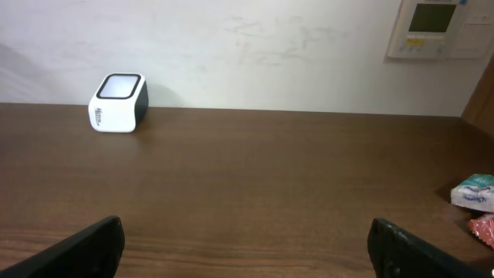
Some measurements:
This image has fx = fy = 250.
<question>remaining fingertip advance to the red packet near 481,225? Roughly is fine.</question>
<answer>~16 cm.</answer>
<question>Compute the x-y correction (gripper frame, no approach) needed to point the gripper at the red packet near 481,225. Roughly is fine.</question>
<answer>Right: 28 cm, then down: 15 cm.</answer>
